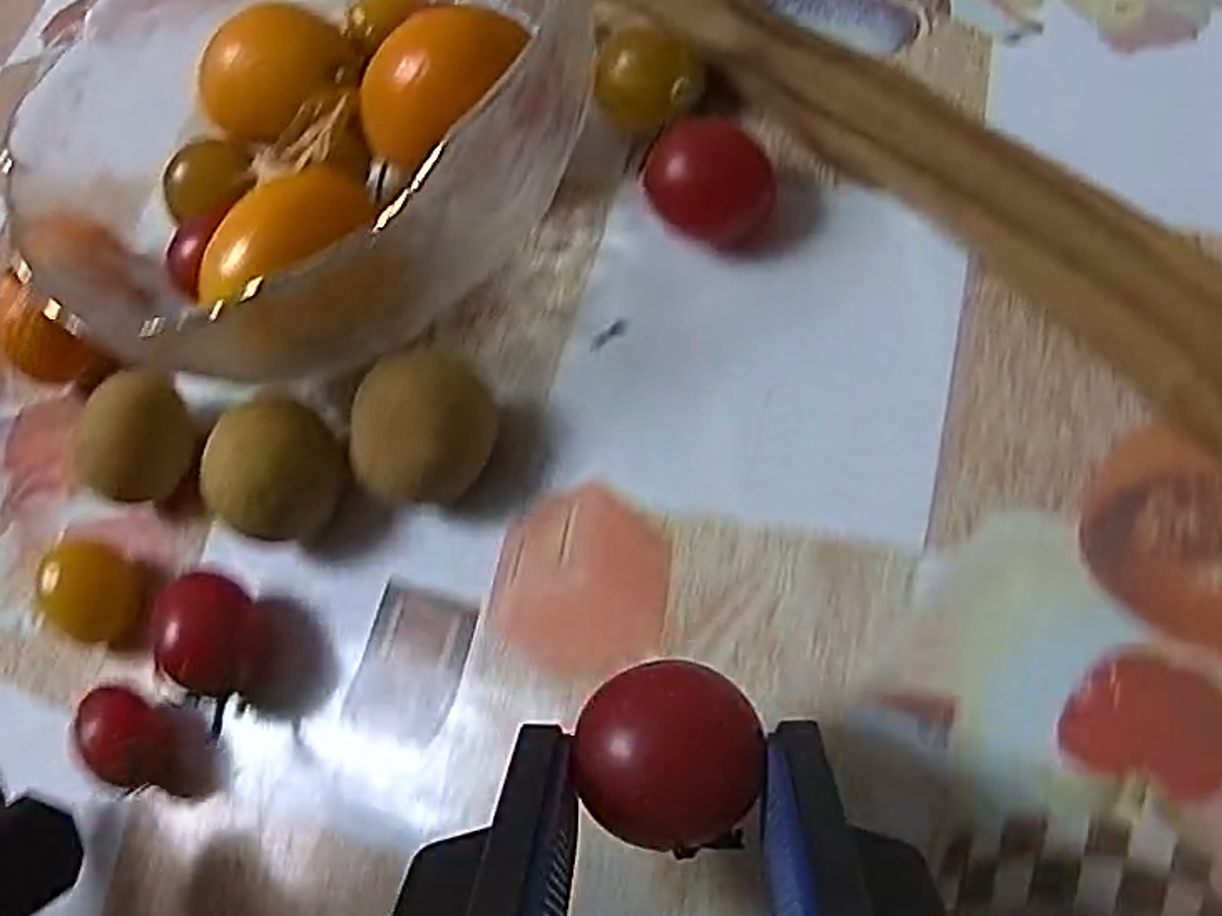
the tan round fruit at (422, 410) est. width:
24 mm
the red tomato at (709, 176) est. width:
23 mm
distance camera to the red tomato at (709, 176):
163 mm
